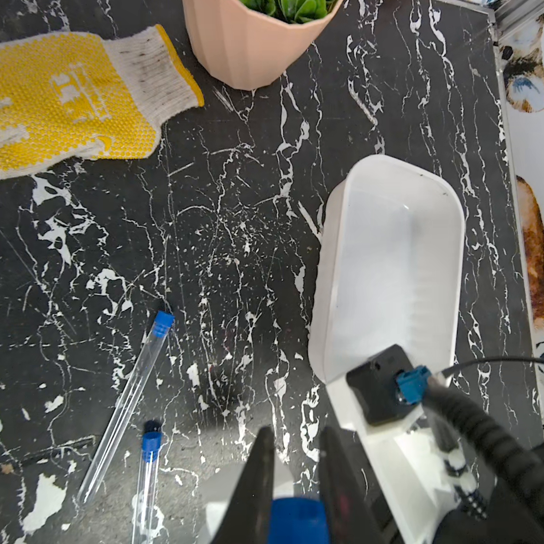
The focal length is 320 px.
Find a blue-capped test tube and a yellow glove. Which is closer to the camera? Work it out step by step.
Blue-capped test tube: pixel (155, 341), depth ≈ 30.0 cm
Yellow glove: pixel (42, 99), depth ≈ 27.0 cm
Compare the depths: 27.0 < 30.0
Answer: yellow glove
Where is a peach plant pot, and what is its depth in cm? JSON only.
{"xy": [245, 45], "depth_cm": 26.2}
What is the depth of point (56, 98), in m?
0.275
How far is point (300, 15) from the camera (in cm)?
25.8
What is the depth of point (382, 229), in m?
0.407
